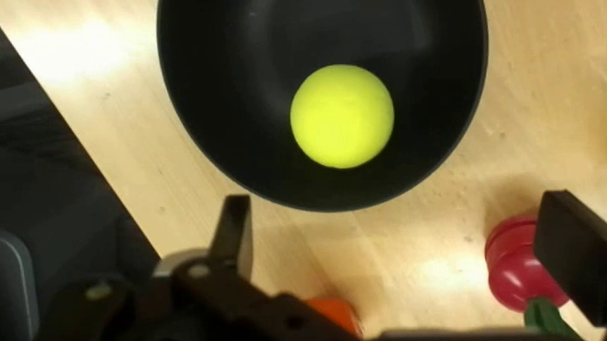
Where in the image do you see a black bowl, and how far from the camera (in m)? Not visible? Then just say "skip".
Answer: (x=317, y=190), 0.309 meters
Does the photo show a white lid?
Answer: no
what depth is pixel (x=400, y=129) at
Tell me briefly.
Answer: Around 0.308 meters.
